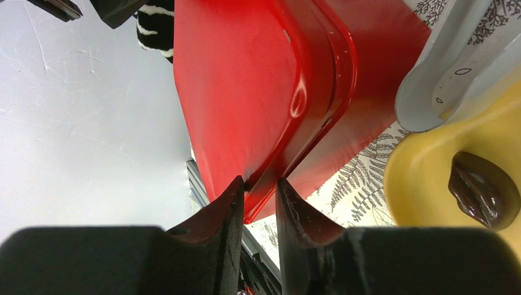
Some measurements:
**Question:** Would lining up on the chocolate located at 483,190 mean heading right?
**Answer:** yes

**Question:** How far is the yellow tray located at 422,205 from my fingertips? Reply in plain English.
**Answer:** The yellow tray located at 422,205 lies roughly 8.3 cm from the fingertips.

